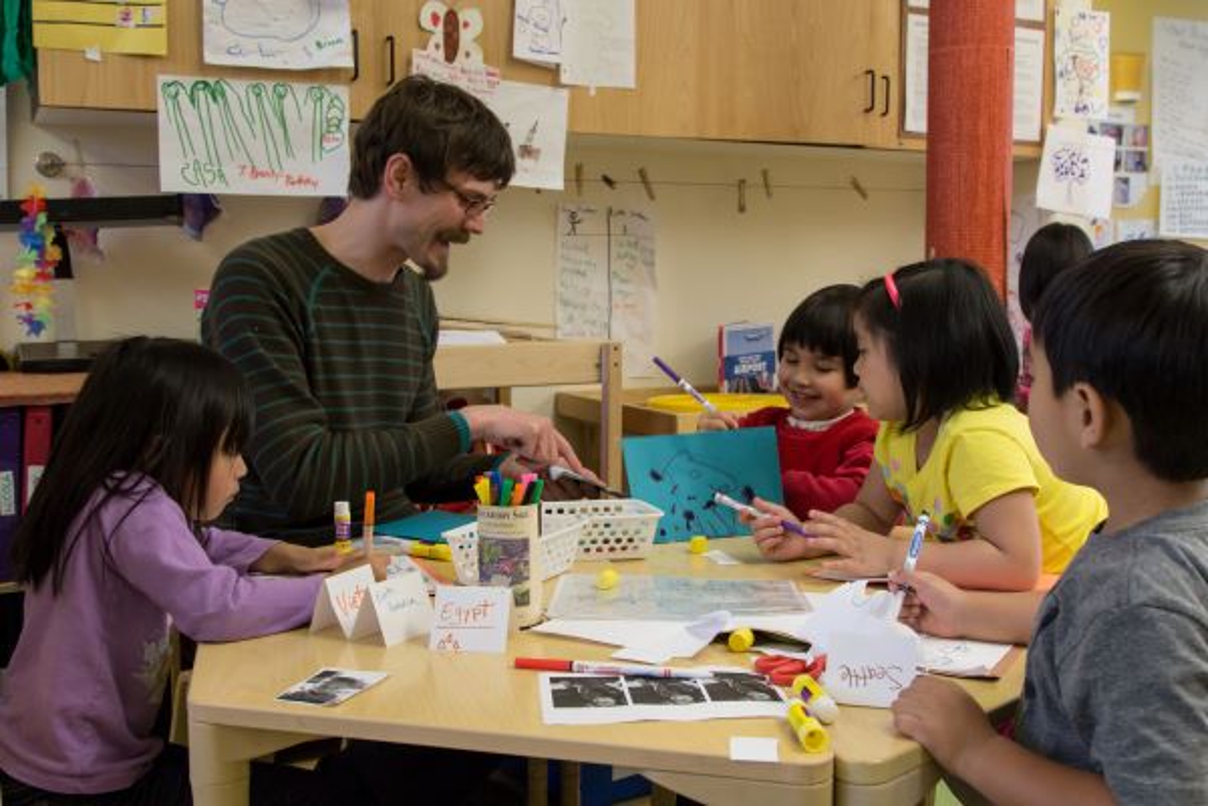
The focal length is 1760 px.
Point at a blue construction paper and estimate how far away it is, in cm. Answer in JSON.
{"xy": [701, 476], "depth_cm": 268.2}
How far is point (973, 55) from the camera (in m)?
3.645
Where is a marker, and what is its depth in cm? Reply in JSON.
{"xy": [609, 667], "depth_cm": 191.7}
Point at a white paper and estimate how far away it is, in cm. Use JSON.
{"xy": [657, 698], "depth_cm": 185.0}
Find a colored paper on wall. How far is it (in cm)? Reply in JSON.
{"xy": [252, 138], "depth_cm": 336.7}
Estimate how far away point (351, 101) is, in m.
3.447
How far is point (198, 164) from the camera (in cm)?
334.5
